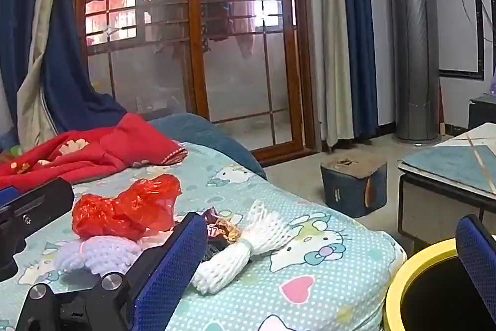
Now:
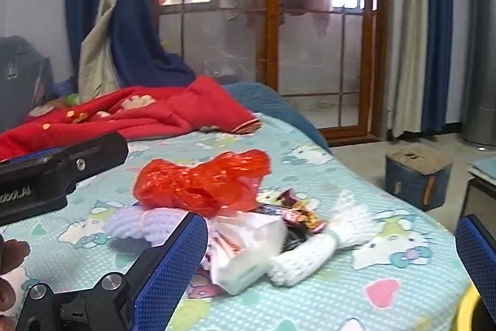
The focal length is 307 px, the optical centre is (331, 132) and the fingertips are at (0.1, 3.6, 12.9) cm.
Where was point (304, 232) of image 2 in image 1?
[223, 244]
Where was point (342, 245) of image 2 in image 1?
[256, 251]
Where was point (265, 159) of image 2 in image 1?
[174, 181]
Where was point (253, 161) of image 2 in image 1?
[163, 184]
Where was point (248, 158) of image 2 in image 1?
[159, 182]
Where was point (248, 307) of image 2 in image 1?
[180, 316]
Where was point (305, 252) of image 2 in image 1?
[221, 260]
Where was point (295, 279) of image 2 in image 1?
[216, 286]
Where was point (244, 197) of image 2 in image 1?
[160, 218]
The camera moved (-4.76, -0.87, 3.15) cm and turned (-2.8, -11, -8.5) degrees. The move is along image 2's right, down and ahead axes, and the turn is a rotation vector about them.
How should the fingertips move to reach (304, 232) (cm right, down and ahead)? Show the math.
Match in image 1: (223, 244)
Lens distortion: too large to triangulate
Depth ≈ 30.7 cm
Right of the camera ≈ -2.8 cm
Down from the camera ≈ 10.4 cm
Offset = (right, down, depth) - fingertips = (-2.8, 10.4, 30.7) - (0.1, 3.6, 12.9) = (-2.9, 6.8, 17.8) cm
Between the fingers? no
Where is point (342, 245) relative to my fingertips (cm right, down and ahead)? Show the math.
Match in image 1: (256, 251)
Lens distortion: too large to triangulate
Depth ≈ 29.7 cm
Right of the camera ≈ 1.0 cm
Down from the camera ≈ 11.4 cm
Offset = (right, down, depth) - fingertips = (1.0, 11.4, 29.7) - (0.1, 3.6, 12.9) = (0.9, 7.8, 16.8) cm
Between the fingers? no
